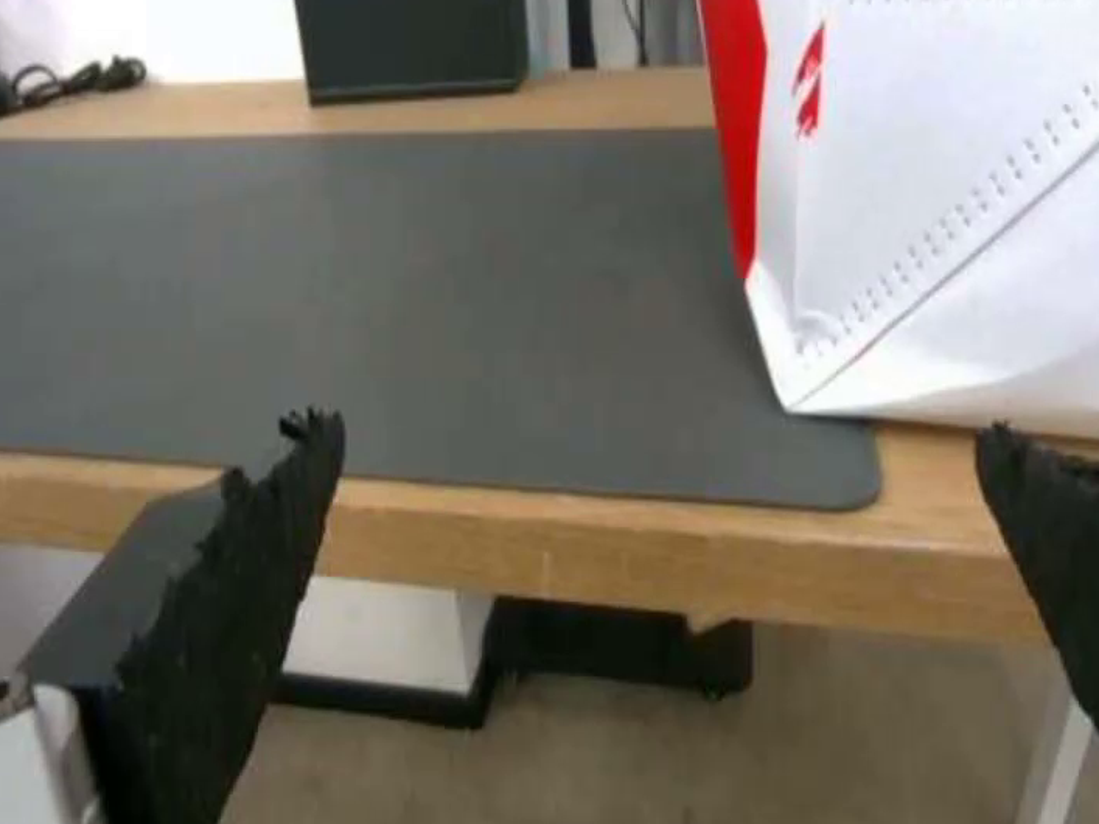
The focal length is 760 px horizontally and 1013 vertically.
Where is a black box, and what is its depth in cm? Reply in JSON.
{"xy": [394, 25], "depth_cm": 70.3}
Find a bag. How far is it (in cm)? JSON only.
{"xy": [1031, 111], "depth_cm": 19.4}
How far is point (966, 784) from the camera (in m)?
1.228
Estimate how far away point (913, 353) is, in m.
0.224
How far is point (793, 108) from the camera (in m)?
0.222
